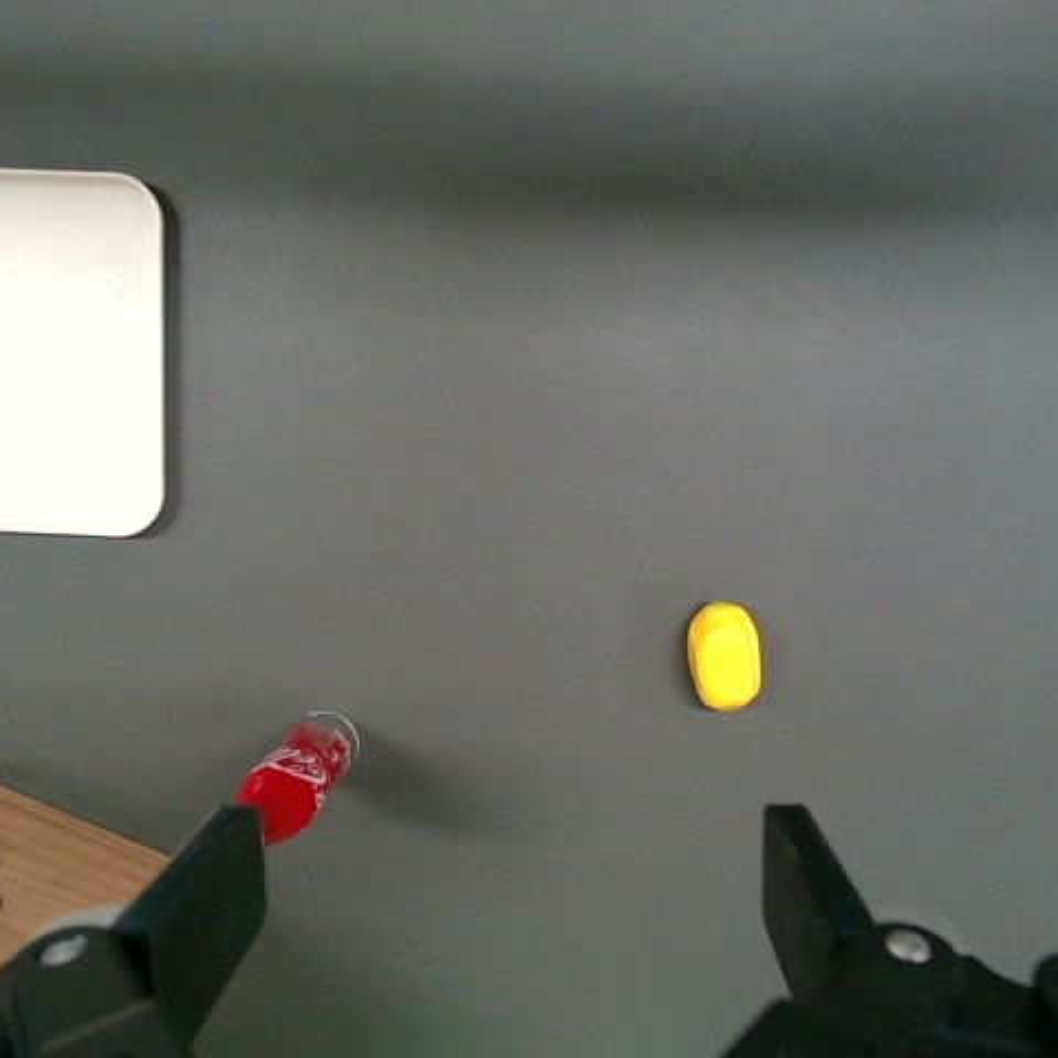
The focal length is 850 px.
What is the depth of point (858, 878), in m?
0.669
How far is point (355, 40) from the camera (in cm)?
60.8
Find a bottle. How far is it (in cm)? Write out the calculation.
Position in the image: (289, 783)
Edge pixels: (273, 751), (324, 799)
Size in the image = sqrt((324 - 273)^2 + (799 - 751)^2) = 70 px
Real size: about 4.9 cm
Distance = focal length * real size / size in the image = 850 * 4.9 / 70 = 59.5 cm
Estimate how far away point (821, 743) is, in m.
0.657
